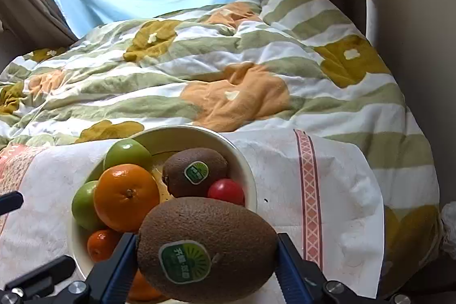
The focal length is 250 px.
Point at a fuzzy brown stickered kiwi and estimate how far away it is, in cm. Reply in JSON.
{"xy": [202, 249], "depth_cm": 9.3}
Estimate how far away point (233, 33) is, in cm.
75.9
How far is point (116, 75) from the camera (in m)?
0.783
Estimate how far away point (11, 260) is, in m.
0.276
